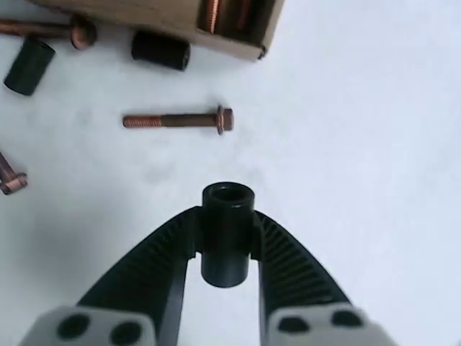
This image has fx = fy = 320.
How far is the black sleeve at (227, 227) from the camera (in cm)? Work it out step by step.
True span ~ 4.3 cm
Edge pixels: (225, 288), (230, 182)
Apparent span = sqrt((230 - 225)**2 + (288 - 182)**2) = 106 px
Depth = focal length * true span / apparent span = 320 * 4.3 / 106 = 13.0 cm
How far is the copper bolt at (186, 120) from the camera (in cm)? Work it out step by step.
True span ~ 7.5 cm
Edge pixels: (122, 120), (233, 120)
Apparent span = 233 - 122 = 111 px
Depth = focal length * true span / apparent span = 320 * 7.5 / 111 = 21.6 cm
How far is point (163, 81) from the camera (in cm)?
21.9
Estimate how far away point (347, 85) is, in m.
0.219
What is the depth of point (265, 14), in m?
0.180
